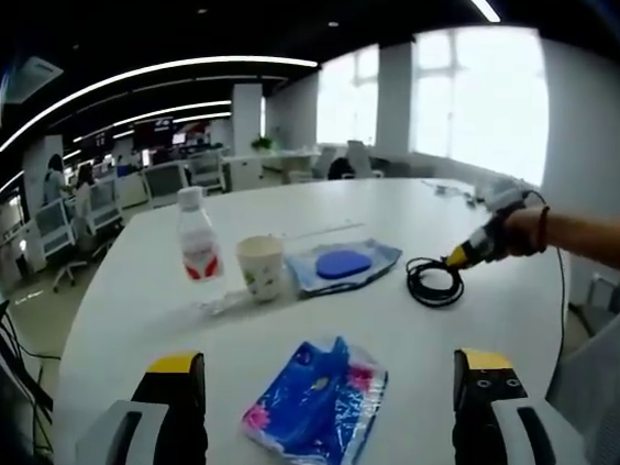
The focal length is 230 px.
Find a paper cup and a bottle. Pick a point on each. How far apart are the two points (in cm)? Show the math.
Paper cup: pixel (266, 275), depth: about 31.5 cm
Bottle: pixel (200, 247), depth: about 25.7 cm
Gap across the image: about 8.0 cm
Depth gap = 31.5 - 25.7 = 5.8 cm
Distance = sqrt(gap across the image^2 + depth gap^2) = sqrt(8.0^2 + 5.8^2) = 9.9 cm
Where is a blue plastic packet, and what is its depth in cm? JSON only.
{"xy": [314, 413], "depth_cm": 17.3}
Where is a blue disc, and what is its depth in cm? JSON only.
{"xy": [341, 264], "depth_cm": 41.7}
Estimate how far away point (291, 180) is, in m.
2.837
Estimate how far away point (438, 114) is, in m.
2.150
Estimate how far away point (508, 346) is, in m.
0.240
